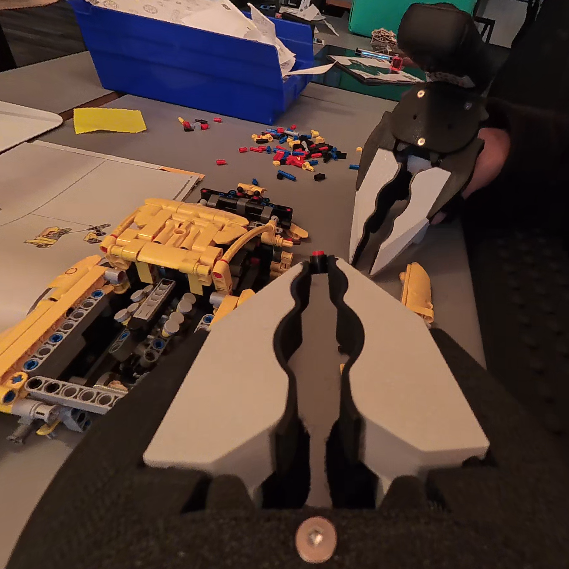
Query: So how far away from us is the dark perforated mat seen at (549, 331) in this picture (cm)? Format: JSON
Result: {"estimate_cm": 24.1}
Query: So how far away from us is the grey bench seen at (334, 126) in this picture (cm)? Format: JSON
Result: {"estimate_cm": 56.2}
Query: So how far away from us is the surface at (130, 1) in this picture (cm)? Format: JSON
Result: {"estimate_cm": 53.8}
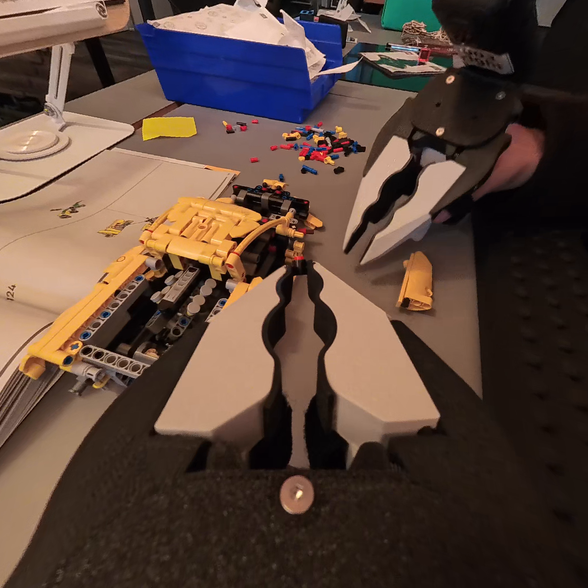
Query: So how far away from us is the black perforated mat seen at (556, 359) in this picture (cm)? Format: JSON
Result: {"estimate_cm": 19.5}
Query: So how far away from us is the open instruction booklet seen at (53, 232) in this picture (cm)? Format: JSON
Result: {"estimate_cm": 26.6}
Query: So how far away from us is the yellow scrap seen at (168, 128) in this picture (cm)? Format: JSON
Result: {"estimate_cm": 45.7}
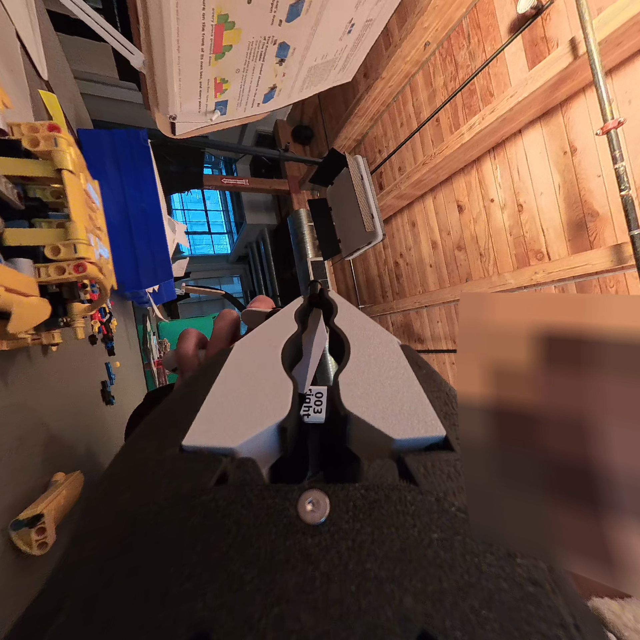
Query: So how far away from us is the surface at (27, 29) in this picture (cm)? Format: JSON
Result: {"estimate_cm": 30.1}
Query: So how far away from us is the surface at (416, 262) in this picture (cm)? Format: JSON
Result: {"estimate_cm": 328.1}
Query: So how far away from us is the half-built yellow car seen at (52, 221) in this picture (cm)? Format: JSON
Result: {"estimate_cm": 12.8}
